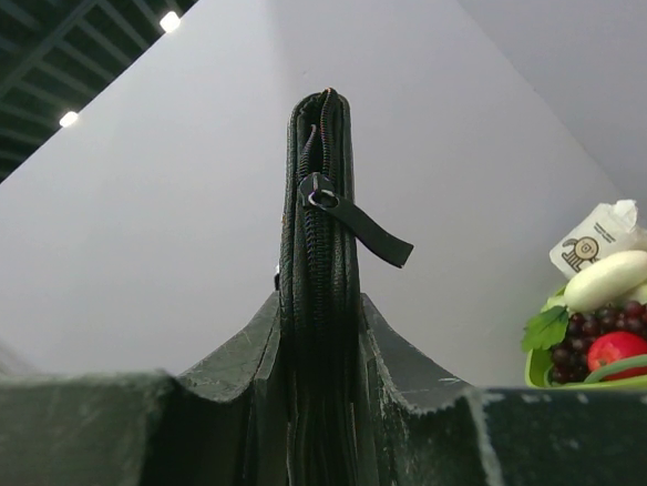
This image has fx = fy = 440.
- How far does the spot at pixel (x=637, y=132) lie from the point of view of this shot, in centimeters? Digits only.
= 66.2
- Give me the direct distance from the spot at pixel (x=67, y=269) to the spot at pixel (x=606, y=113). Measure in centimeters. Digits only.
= 94.3
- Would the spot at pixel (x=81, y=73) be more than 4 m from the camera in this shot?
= No
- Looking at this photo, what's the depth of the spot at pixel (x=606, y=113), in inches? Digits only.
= 27.0
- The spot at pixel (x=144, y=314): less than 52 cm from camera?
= No
